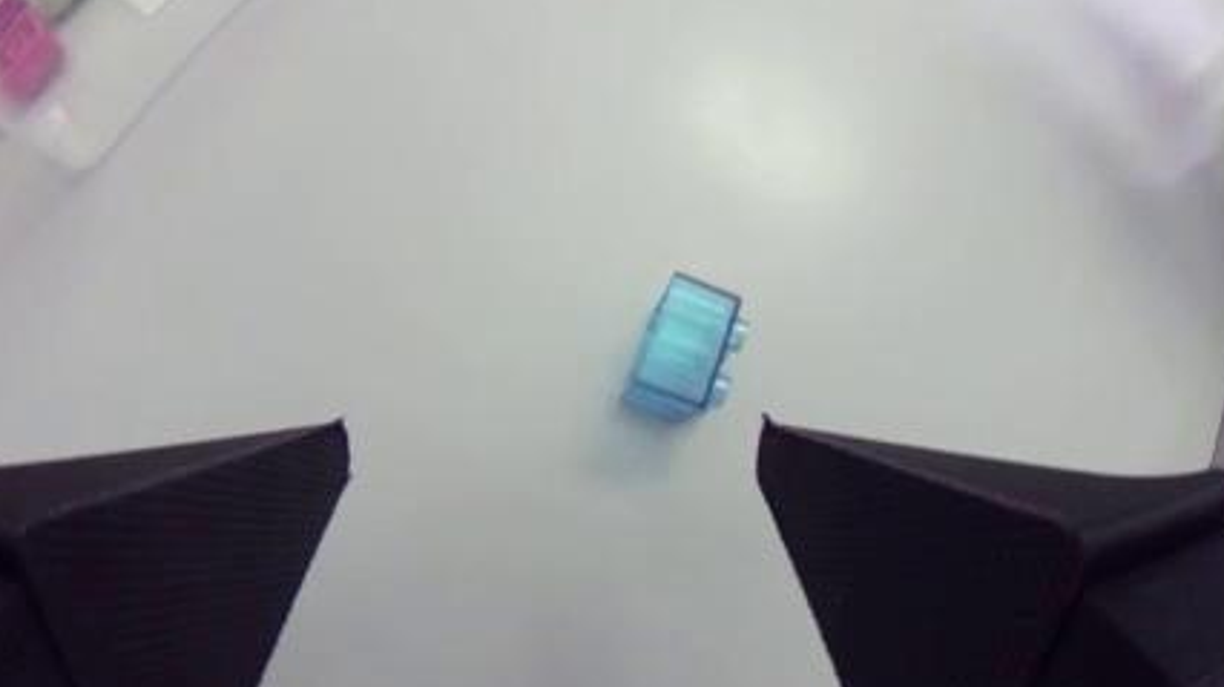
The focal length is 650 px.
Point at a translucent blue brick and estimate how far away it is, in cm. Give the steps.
Location: (682, 343)
Opposite edges: (644, 336), (721, 367)
Apparent span = √((721 − 644)² + (367 − 336)²) = 83 px
Real span ≈ 2.2 cm
Depth = focal length × real span / apparent span = 650 × 2.2 / 83 = 17.2 cm
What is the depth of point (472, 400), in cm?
18.7
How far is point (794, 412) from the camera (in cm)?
18.4
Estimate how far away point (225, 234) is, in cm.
20.5
